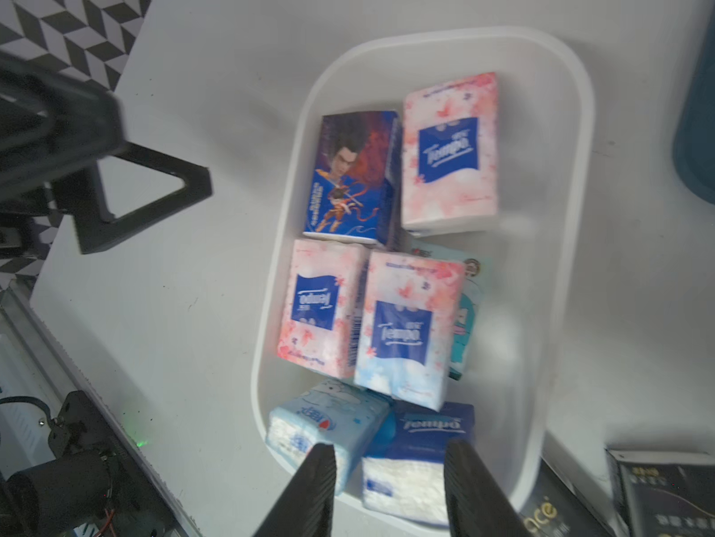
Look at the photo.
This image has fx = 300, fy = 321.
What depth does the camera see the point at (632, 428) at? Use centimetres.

16.5 cm, roughly.

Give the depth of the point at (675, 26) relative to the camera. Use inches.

7.1 in, roughly.

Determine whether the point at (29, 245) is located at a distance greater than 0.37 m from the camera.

no

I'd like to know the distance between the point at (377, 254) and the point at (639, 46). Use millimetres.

I'd say 200 mm.

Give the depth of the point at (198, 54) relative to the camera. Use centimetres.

Roughly 33.2 cm from the viewpoint.

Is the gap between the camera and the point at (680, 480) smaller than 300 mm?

yes

